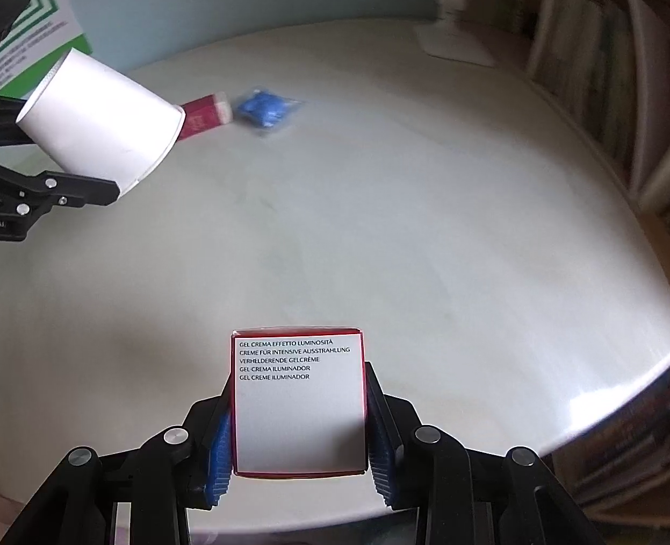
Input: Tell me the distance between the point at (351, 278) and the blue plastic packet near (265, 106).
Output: 20 cm
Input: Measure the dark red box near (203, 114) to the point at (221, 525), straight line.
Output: 35 cm
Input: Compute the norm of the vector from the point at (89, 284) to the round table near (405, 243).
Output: 26 cm
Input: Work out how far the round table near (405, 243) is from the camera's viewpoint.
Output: 23 cm
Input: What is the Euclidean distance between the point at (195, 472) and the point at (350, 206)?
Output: 22 cm
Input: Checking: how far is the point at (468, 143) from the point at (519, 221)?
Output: 10 cm
